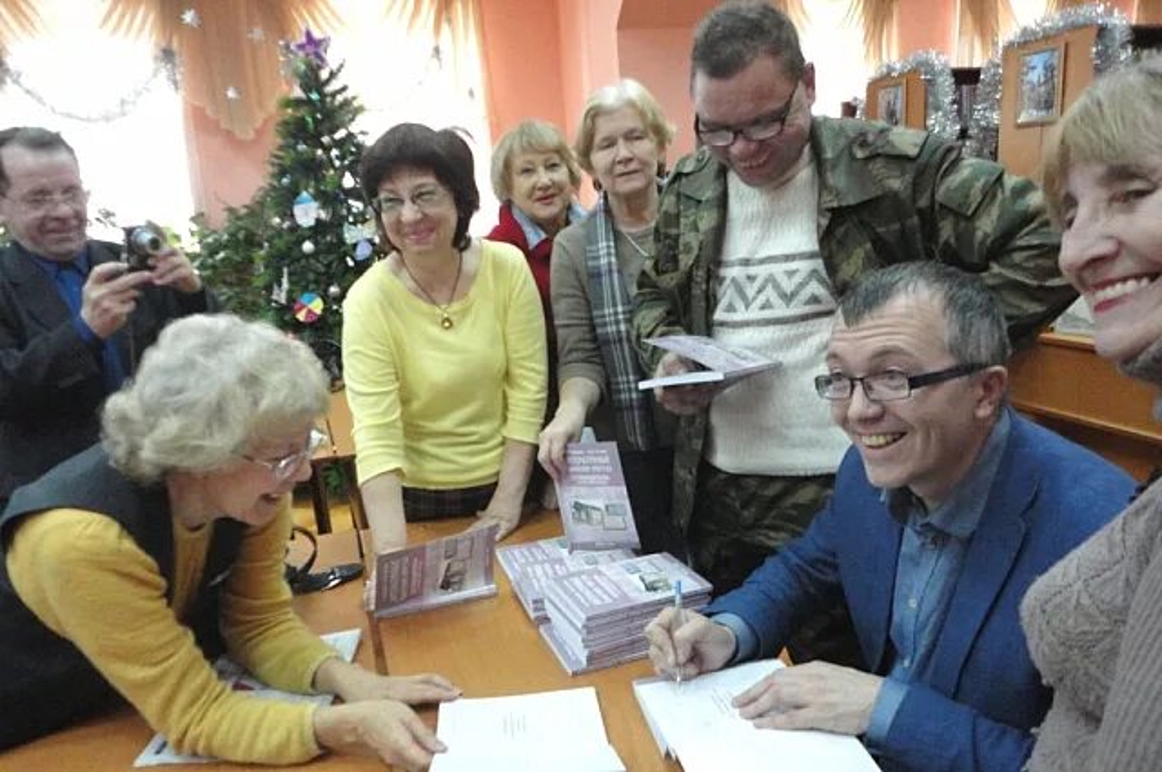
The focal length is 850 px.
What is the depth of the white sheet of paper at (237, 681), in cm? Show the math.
Opposite edges: (133, 761), (359, 648)
Actual size ≈ 42.5 cm
Apparent size = √((359 − 133)² + (761 − 648)²) = 253 px
Depth = focal length × actual size ÷ apparent size = 850 × 42.5 ÷ 253 = 142.8 cm
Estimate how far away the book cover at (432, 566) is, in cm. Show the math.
Opposite edges: (369, 585), (494, 559)
Actual size ≈ 23.6 cm
Apparent size = √((494 − 369)² + (585 − 559)²) = 128 px
Depth = focal length × actual size ÷ apparent size = 850 × 23.6 ÷ 128 = 156.7 cm
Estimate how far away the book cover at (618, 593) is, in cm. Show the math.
Opposite edges: (556, 608), (702, 578)
Actual size ≈ 25.2 cm
Apparent size = √((702 − 556)² + (608 − 578)²) = 149 px
Depth = focal length × actual size ÷ apparent size = 850 × 25.2 ÷ 149 = 143.8 cm
